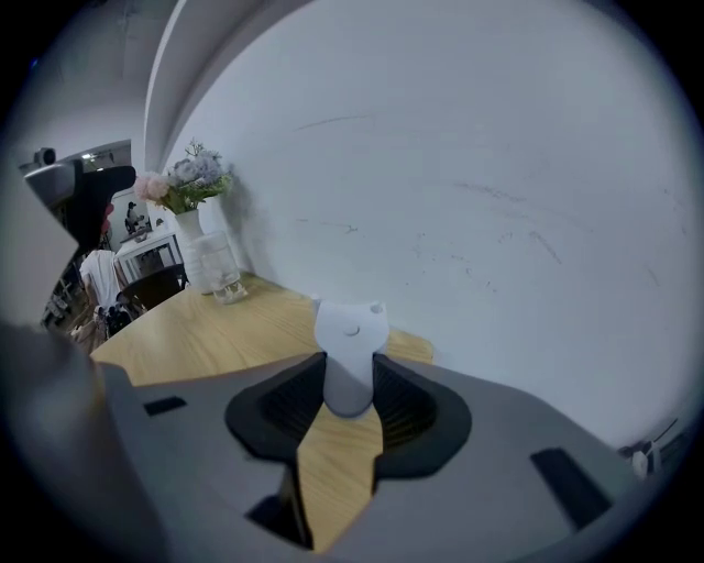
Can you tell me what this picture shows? A gripper holds a small white object over a light wooden table against a scuffed white wall, with a vase of flowers and a clear glass further along the table.
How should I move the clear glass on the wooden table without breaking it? Grip it gently around its sides, lift it straight up, and keep it clear of the vase next to it.
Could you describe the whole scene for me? A gripper with black fingertips holds a white object with rounded, ear-like bumps above a wooden table beside a marked white wall. A white vase of pale pink and lavender flowers and a clear glass stand toward the far end of the table. In the background on the left, there is a person in a white top and a white table.
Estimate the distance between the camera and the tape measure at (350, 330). approx. 111 mm
